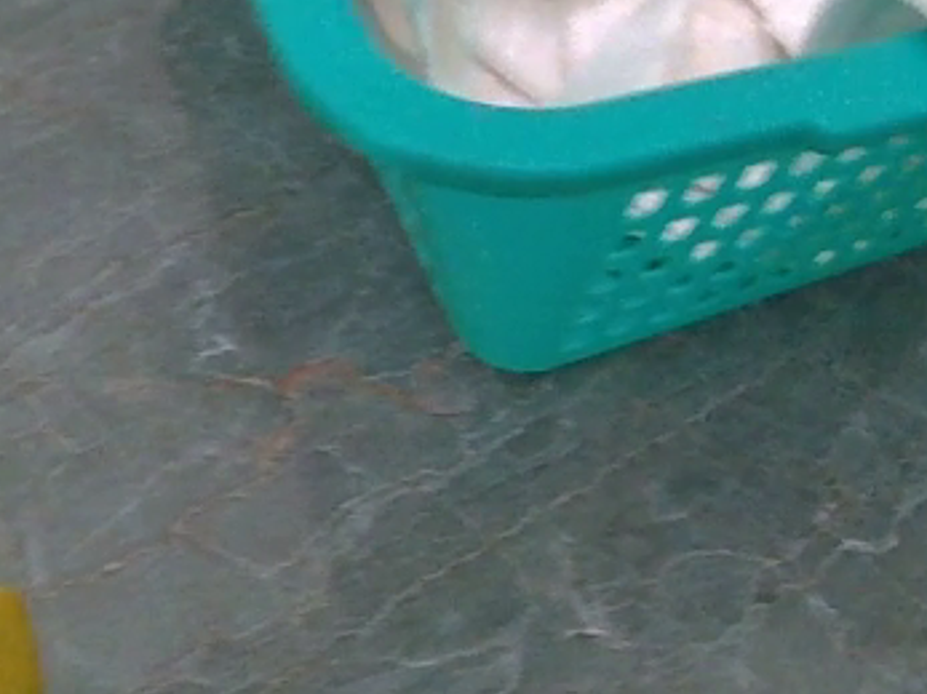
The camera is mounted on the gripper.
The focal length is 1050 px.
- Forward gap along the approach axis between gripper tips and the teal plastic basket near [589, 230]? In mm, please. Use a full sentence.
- To be level with the teal plastic basket, the gripper must still advance 87 mm.
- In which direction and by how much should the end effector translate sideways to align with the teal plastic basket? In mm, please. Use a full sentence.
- To be in line with the teal plastic basket, the fingertips should slide 5 mm right.
